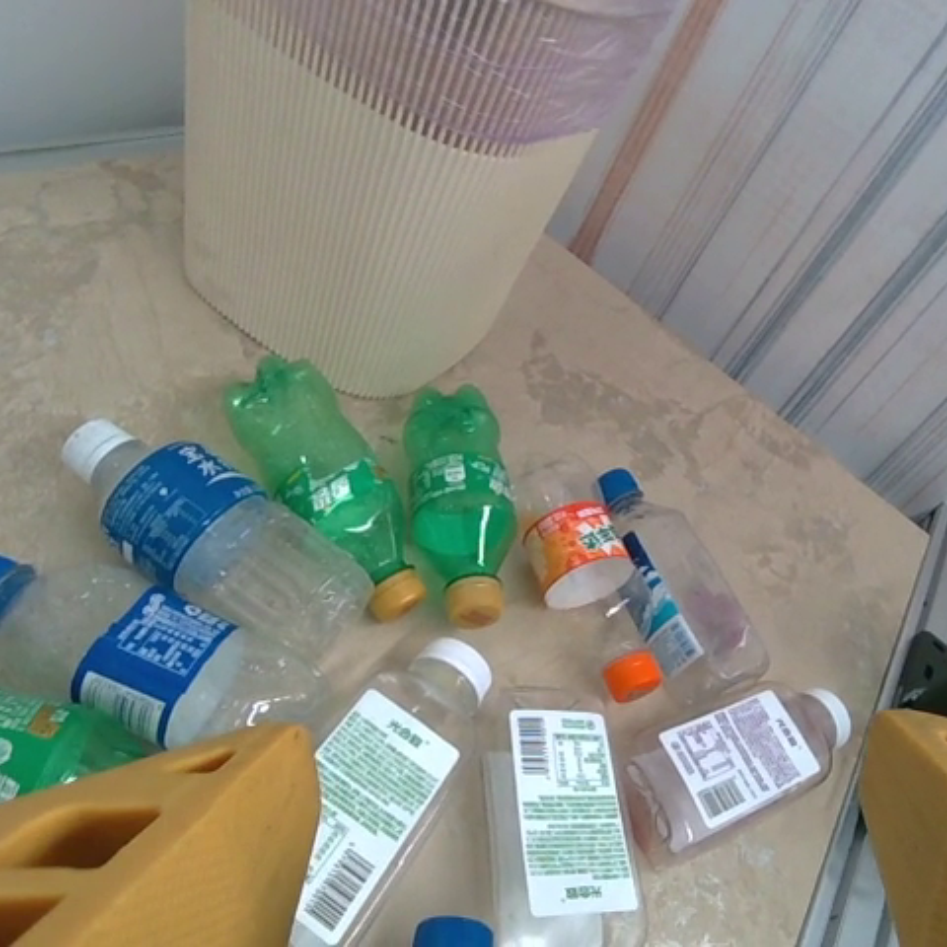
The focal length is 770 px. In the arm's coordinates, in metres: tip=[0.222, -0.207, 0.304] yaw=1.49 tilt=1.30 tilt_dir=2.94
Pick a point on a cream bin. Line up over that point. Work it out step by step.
Cream bin: pixel (377, 198)
Spot straight below the gripper: below the picture
Offset right in the picture ≈ -0.069 m
Offset up in the picture ≈ 0.363 m
Picture right, in the arm's axes = (cos(yaw), sin(yaw)) = (cos(1.49), sin(1.49)) = (0.081, 0.997)
Picture up, in the arm's axes = (-sin(yaw), cos(yaw)) = (-0.997, 0.081)
Move = offset right * picture right + offset up * picture up = -0.069 * (0.081, 0.997) + 0.363 * (-0.997, 0.081) = (-0.367, -0.039) m
Target = tip + move = (0.222, -0.207) + (-0.367, -0.039) = (-0.145, -0.246) m
Length of the move = sqrt((-0.367)^2 + (-0.039)^2) = 0.369 m
Already lined up (within 0.02 m)? 0.369 >= 0.02, so no
